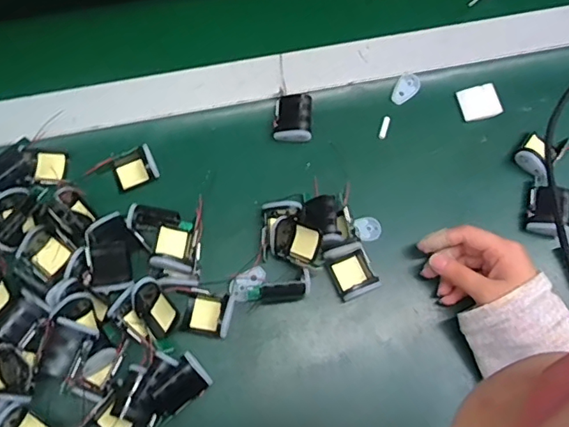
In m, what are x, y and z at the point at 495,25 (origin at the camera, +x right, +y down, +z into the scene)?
(0.220, -0.196, 0.526)

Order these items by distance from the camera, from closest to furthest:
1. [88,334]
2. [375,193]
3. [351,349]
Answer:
1. [88,334]
2. [351,349]
3. [375,193]

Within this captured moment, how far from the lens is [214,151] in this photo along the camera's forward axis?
49.3 cm

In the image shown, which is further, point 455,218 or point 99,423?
point 455,218

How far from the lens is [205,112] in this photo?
1.642 feet

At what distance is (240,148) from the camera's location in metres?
0.492

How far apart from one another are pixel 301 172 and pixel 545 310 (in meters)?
0.237

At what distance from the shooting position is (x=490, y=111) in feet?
1.666

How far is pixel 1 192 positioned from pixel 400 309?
1.225 feet

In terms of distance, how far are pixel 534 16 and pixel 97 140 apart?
0.468m

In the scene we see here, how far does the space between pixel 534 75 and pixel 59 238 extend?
19.18 inches

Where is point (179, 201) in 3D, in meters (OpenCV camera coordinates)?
(-0.098, -0.012, 0.475)

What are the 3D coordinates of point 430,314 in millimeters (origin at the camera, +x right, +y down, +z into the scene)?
(129, 89, 445)

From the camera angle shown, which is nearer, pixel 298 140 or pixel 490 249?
pixel 490 249

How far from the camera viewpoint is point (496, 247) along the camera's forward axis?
0.407 m

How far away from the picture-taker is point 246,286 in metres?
0.447

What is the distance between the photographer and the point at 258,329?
0.442 meters

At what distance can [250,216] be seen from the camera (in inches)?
18.72

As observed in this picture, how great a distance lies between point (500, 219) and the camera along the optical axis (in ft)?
1.597

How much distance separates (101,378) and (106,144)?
0.215 metres

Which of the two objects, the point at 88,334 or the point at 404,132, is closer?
the point at 88,334

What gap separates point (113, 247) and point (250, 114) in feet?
0.596

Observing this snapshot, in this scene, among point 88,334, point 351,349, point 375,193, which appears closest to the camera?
point 88,334
